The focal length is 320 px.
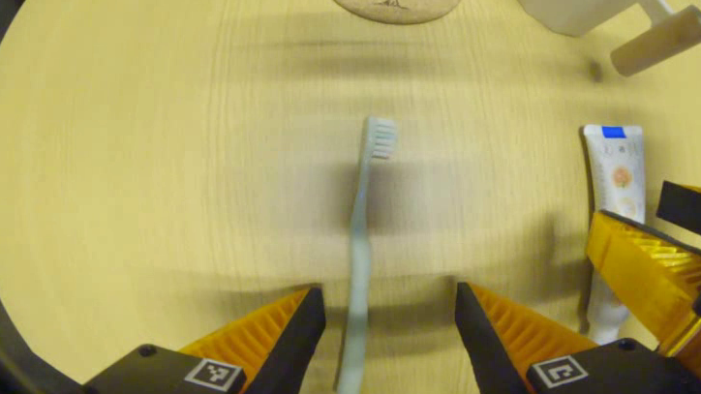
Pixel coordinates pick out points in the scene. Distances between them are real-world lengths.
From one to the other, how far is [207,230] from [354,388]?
0.413ft

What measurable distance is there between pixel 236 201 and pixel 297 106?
0.062 m

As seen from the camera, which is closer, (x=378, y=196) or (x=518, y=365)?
(x=518, y=365)

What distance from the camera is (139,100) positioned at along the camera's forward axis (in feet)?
0.482

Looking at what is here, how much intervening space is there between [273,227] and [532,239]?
5.52 inches

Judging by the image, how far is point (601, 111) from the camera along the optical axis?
0.491ft

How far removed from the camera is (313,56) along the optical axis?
0.147 m

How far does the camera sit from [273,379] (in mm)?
80

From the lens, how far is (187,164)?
14.9cm

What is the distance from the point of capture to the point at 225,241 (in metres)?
0.151

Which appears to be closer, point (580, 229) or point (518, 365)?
point (518, 365)

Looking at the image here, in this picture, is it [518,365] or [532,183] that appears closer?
[518,365]

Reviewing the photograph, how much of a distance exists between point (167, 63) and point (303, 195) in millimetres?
123

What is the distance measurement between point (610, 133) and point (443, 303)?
0.520 ft

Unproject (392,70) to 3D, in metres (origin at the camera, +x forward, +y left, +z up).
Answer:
(0.148, -0.021, 0.075)

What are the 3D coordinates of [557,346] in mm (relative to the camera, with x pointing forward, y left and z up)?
(78, -68, -62)

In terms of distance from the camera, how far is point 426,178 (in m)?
0.151

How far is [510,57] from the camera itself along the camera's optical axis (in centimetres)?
14.8

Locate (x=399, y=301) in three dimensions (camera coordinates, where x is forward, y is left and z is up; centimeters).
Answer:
(15.3, -2.4, -6.3)

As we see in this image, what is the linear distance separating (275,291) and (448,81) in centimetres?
15.5

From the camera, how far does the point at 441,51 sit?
0.147 meters
